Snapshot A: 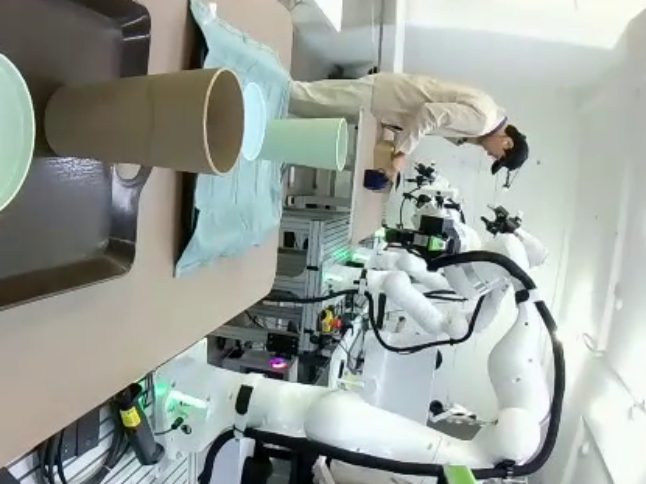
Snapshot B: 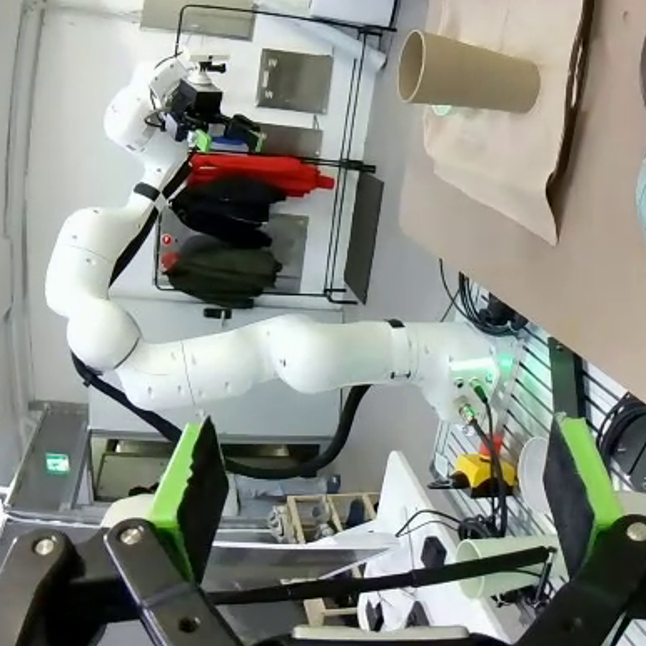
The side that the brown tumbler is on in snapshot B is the right.
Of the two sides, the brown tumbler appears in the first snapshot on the left.
